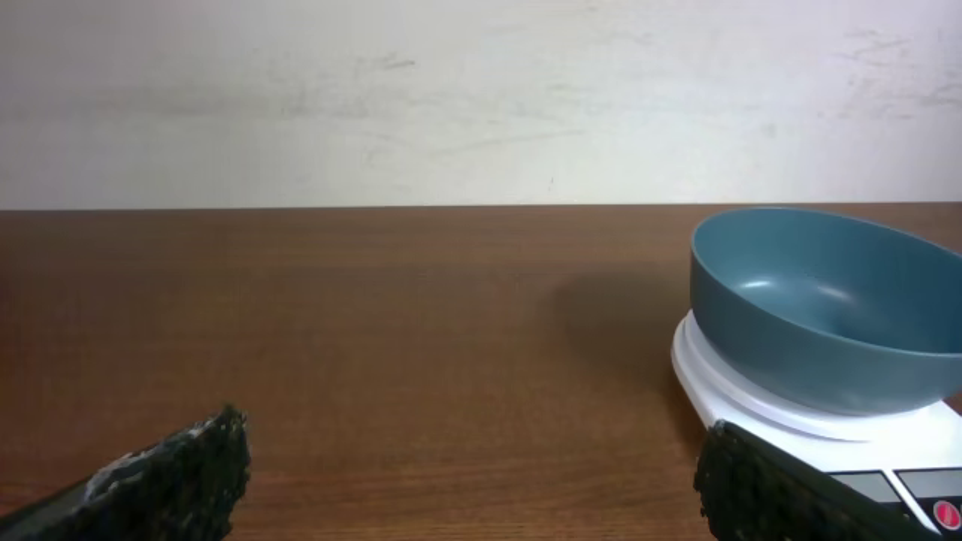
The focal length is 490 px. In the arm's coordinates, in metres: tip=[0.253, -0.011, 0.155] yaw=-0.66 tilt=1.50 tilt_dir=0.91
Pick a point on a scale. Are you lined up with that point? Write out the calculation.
Scale: pixel (890, 456)
Spot straight below the gripper: below the image
Offset right in the image ~ 0.228 m
Offset up in the image ~ 0.116 m
Image right, in the arm's axes = (cos(yaw), sin(yaw)) = (cos(-0.66), sin(-0.66)) = (0.790, -0.613)
Image up, in the arm's axes = (-sin(yaw), cos(yaw)) = (0.613, 0.790)
Move = offset right * image right + offset up * image up = 0.228 * (0.790, -0.613) + 0.116 * (0.613, 0.790) = (0.251, -0.048) m
Target = tip + move = (0.253, -0.011) + (0.251, -0.048) = (0.504, -0.059) m
Distance to move = sqrt(0.251**2 + (-0.048)**2) = 0.256 m
Lined up (within 0.02 m)? 0.256 >= 0.02, so no
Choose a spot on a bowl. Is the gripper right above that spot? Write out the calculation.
Bowl: pixel (827, 292)
Spot straight below the gripper: below the image
Offset right in the image ~ 0.256 m
Offset up in the image ~ 0.235 m
Image right, in the arm's axes = (cos(yaw), sin(yaw)) = (cos(-0.66), sin(-0.66)) = (0.790, -0.613)
Image up, in the arm's axes = (-sin(yaw), cos(yaw)) = (0.613, 0.790)
Move = offset right * image right + offset up * image up = 0.256 * (0.790, -0.613) + 0.235 * (0.613, 0.790) = (0.346, 0.029) m
Target = tip + move = (0.253, -0.011) + (0.346, 0.029) = (0.599, 0.018) m
Distance to move = sqrt(0.346**2 + 0.029**2) = 0.347 m
Lined up (within 0.02 m)? 0.347 >= 0.02, so no
